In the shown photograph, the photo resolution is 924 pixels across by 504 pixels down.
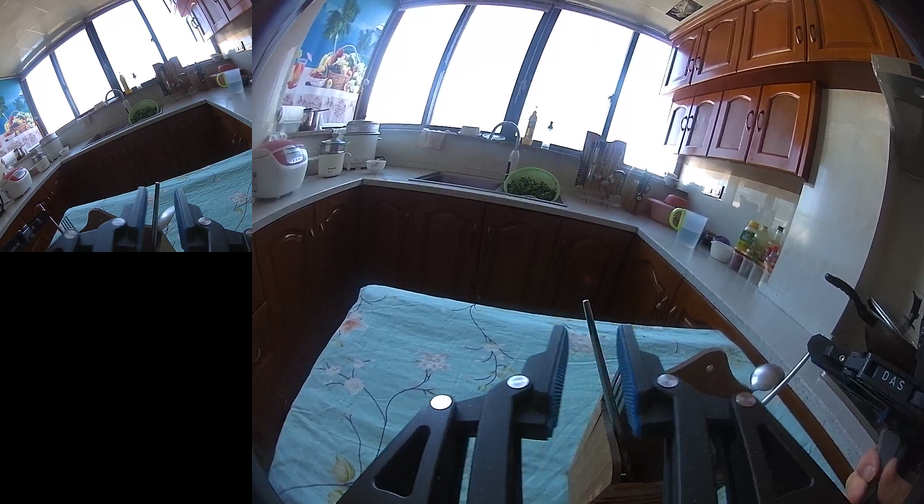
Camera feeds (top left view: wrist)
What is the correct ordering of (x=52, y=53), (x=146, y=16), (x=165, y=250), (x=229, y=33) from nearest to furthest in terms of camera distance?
(x=165, y=250) < (x=229, y=33) < (x=146, y=16) < (x=52, y=53)

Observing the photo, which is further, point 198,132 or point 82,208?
point 198,132

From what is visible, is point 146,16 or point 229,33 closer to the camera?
point 229,33

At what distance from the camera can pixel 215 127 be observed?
1.03 m

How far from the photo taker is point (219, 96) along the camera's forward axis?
36.79 inches

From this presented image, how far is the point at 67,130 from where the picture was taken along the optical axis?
199.9 cm

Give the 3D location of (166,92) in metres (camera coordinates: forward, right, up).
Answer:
(1.442, 0.375, 0.326)

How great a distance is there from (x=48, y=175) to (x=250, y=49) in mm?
2014

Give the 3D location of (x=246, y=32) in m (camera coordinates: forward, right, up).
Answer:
(0.829, 0.876, 0.815)

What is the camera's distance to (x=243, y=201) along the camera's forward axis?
23.4 centimetres

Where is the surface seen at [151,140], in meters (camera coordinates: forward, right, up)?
(1.214, 0.200, -0.112)

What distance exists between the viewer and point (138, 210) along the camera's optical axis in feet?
0.28

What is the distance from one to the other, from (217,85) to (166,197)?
53.59 inches

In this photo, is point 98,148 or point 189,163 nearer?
point 189,163

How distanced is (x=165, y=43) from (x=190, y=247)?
1.94 m

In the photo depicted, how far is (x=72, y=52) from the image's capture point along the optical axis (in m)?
1.91

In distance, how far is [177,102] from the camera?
4.358 ft

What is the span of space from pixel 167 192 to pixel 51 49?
2354 mm

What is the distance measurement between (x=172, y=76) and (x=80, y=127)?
3.956ft

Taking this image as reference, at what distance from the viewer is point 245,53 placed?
1.00m

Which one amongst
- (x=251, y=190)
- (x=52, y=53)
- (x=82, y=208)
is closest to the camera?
(x=251, y=190)

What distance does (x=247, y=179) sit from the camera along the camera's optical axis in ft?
0.91

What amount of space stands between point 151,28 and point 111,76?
2.475 feet
